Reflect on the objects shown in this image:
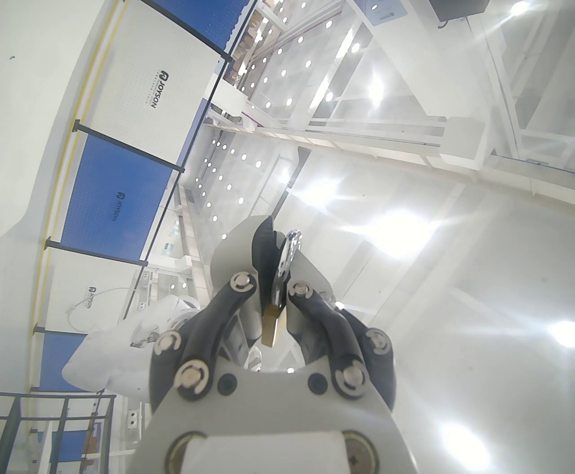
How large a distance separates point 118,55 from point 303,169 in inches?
227.65

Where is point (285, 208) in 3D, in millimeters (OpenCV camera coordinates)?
(228, -982, 7479)

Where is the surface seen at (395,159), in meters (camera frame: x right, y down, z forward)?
(2.728, -1.814, 4.966)

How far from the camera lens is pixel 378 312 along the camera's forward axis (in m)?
4.849

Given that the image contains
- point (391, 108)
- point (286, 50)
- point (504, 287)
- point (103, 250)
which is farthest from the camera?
point (286, 50)

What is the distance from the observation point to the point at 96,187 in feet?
8.213

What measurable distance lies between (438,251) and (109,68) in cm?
577.1

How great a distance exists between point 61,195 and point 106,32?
1839 mm

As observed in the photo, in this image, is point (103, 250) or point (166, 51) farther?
point (103, 250)

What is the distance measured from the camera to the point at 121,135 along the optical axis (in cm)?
237.4

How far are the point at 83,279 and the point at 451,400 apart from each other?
6.276m

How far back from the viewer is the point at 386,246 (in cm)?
496.2

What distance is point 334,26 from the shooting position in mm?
5591

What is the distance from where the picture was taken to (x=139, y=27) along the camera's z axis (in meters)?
1.997

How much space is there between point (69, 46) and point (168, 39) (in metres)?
2.644

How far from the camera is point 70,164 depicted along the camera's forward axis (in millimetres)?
2301

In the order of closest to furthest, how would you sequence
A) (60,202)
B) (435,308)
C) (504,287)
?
(60,202) < (504,287) < (435,308)

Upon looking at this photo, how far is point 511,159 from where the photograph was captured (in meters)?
3.307

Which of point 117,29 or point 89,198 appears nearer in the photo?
point 117,29

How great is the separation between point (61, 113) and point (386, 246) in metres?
5.715

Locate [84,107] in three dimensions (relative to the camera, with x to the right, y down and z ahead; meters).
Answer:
(-2.088, -1.385, 2.134)

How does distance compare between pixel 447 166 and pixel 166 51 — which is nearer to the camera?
pixel 166 51

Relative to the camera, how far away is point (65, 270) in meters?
2.726
